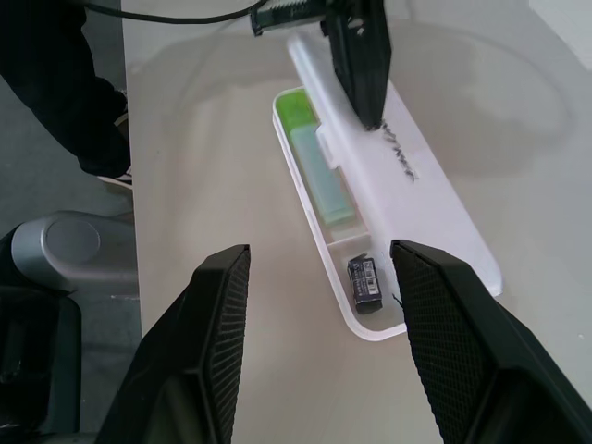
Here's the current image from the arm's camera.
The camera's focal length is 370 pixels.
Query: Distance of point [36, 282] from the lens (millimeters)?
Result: Estimated at 364 mm.
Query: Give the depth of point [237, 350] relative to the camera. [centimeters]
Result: That's 8.0 cm.
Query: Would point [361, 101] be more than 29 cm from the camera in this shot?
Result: No
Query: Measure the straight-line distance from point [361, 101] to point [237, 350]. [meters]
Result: Estimated: 0.147 m.
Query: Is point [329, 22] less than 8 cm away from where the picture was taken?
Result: No
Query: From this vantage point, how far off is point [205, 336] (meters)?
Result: About 0.062 m.
